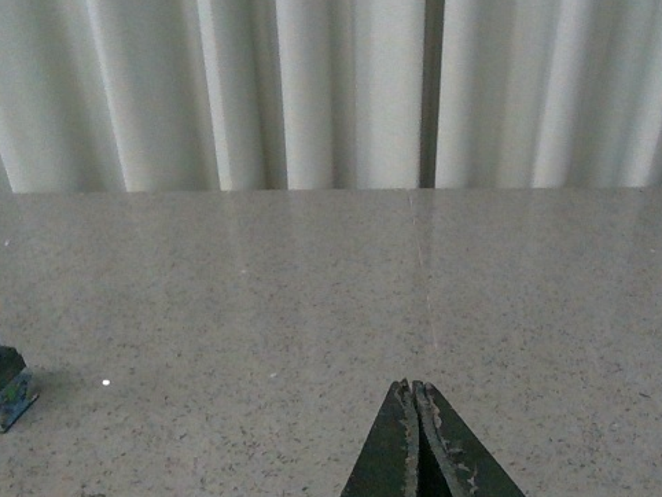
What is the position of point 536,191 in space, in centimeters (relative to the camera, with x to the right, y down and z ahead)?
(24.6, -6.8, 64.9)

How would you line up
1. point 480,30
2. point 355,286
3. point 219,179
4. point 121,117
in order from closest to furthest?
point 355,286 → point 480,30 → point 121,117 → point 219,179

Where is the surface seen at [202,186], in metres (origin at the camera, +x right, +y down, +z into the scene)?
(-0.172, -0.083, 0.744)

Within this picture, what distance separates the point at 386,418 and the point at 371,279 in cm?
38.9

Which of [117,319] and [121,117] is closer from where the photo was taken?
[117,319]

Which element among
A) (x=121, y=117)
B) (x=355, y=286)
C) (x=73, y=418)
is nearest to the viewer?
(x=73, y=418)

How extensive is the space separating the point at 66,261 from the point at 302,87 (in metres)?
0.32

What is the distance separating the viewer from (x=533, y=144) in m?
0.68

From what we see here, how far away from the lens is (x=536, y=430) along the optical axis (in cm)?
30.9

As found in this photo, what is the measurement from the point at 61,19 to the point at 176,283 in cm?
38.7

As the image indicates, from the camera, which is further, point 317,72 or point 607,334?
point 317,72

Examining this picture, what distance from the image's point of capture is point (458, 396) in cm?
33.8

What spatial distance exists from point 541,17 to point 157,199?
1.579ft

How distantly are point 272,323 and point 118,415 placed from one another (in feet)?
0.42

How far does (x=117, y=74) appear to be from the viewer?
2.061 feet

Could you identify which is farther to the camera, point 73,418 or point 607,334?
point 607,334

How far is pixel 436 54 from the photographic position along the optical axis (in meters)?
0.63

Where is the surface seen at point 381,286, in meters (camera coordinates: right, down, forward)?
(0.043, 0.032, 0.462)

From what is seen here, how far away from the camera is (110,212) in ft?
2.04

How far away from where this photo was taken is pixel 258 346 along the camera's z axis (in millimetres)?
391

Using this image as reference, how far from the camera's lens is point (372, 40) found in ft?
2.04

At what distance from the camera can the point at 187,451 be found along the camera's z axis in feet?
1.00

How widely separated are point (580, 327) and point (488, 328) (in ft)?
0.23
